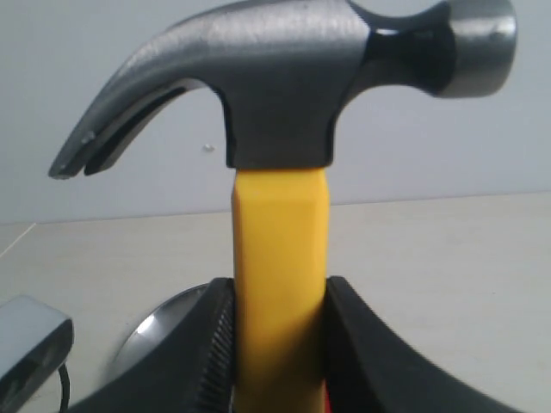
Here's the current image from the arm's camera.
The spot at pixel x=459, y=174 farther than the spot at pixel x=247, y=148 by?
=> 46.9cm
I need to know which is nearer the camera, the spot at pixel x=488, y=180 or the spot at pixel x=404, y=344.
=> the spot at pixel x=404, y=344
what is distance between the spot at pixel x=459, y=174 and the spot at pixel x=488, y=180
=> 3.6cm
Give me the depth of the spot at pixel x=108, y=391.
=> 6.5cm
Measured from the camera, is the spot at pixel x=466, y=72 farther than the spot at pixel x=191, y=240? Write 1 for yes and 0 for no.
=> 0
How far does the spot at pixel x=108, y=391 sit from the spot at pixel x=466, y=72?
=> 8.1cm
Distance of the spot at pixel x=191, y=240 relative to the spot at pixel x=404, y=344?
=> 66.8cm
